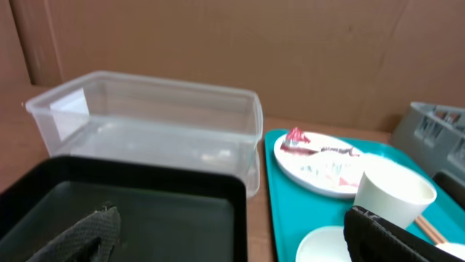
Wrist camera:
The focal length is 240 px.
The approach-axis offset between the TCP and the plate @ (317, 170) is 25.9 centimeters.
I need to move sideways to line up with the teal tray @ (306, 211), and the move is 10.7 centimeters right.
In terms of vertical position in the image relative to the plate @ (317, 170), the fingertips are further down.
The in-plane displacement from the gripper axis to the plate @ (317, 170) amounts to 14.2 centimeters right and 16.2 centimeters down.
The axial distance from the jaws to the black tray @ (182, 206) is 17.1 centimeters.
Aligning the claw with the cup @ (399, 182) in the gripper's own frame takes 21.7 centimeters right and 12.0 centimeters down.
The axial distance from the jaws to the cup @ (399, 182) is 17.4 centimeters.
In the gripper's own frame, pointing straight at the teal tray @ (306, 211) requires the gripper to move down.
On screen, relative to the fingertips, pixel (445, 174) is higher.
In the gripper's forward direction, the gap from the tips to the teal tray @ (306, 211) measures 18.6 centimeters.
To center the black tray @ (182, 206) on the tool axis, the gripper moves 6.9 centimeters left and 15.9 centimeters down.
